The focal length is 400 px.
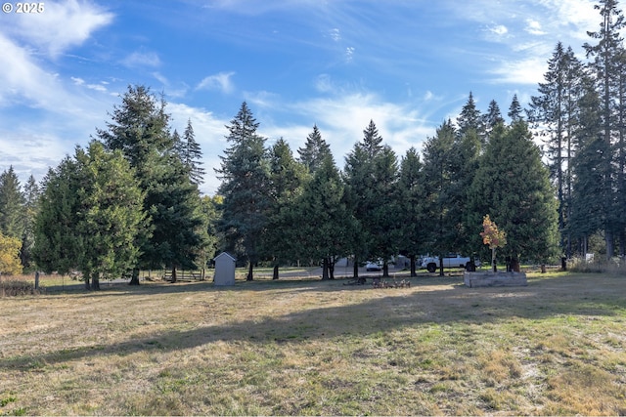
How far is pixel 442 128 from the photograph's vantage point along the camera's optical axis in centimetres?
3188

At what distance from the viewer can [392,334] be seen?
29.6ft

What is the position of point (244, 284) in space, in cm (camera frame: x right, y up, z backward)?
(-471, -521, -2747)

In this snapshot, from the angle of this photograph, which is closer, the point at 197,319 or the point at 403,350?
the point at 403,350

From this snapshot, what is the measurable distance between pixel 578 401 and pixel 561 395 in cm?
23

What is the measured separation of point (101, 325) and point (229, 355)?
5.63 m

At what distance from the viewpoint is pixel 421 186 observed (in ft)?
96.4

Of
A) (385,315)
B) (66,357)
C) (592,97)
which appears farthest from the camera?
(592,97)

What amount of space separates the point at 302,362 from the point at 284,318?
480 centimetres

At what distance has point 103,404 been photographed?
517cm

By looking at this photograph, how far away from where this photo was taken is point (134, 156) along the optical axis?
93.4 ft

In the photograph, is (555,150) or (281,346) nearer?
(281,346)

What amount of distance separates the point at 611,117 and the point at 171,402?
4171 cm

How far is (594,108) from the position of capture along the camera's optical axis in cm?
3634

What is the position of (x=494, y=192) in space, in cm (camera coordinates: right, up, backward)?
(1216, 105, -2697)

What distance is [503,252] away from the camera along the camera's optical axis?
26.2m

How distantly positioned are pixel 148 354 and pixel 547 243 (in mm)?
25360

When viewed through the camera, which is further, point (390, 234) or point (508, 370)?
point (390, 234)

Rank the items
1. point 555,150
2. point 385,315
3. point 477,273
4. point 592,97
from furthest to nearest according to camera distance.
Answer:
point 555,150, point 592,97, point 477,273, point 385,315

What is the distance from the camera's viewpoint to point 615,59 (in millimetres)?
34281

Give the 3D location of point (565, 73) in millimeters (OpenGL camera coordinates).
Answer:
(24642, 13155, -39219)

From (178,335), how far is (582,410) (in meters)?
7.97

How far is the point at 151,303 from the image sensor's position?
54.0 ft
